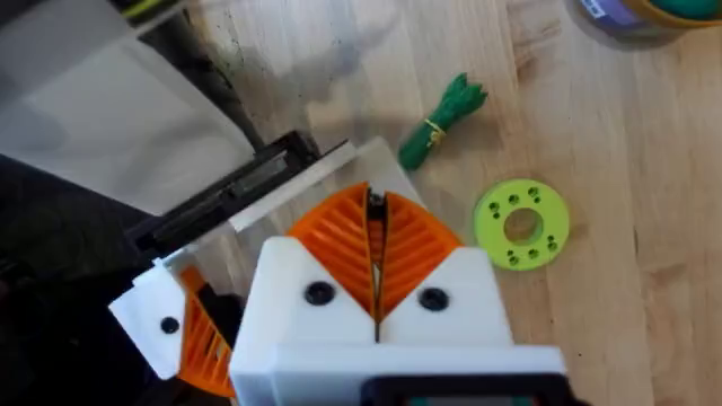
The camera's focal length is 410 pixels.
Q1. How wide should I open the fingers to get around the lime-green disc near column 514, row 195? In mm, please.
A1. About 89 mm

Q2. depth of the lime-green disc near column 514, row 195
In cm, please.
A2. About 39.1 cm

